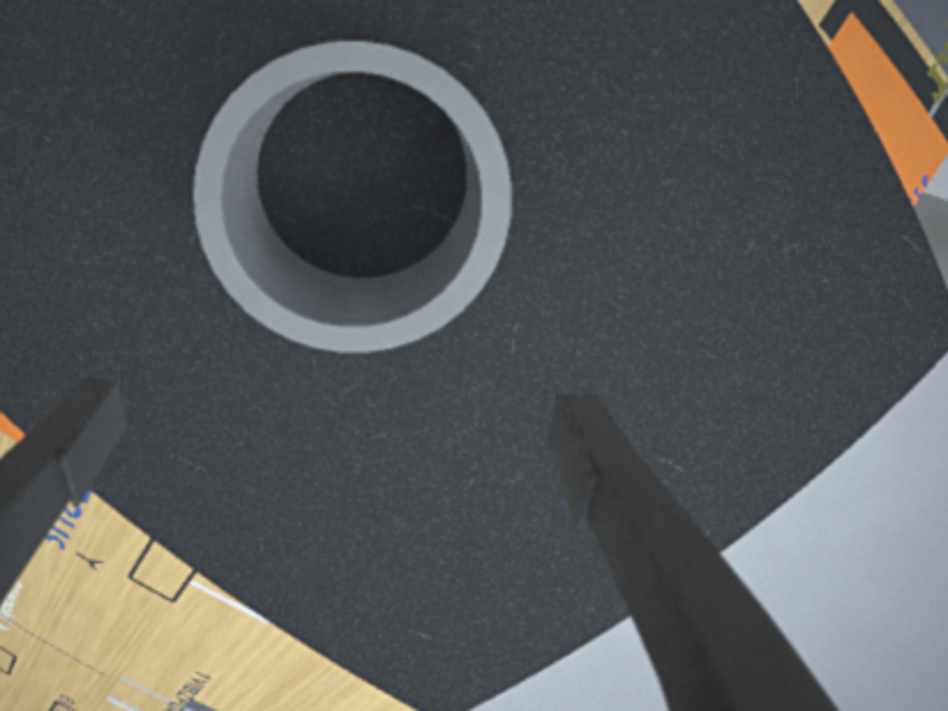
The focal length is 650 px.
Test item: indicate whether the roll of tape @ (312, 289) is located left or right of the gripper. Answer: left
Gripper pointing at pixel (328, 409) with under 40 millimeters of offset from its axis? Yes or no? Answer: no
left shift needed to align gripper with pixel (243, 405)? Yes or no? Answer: yes
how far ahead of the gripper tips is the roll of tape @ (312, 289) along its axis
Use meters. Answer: 0.101
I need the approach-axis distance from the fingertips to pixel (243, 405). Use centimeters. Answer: 12.2
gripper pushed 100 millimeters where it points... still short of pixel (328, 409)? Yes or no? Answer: yes
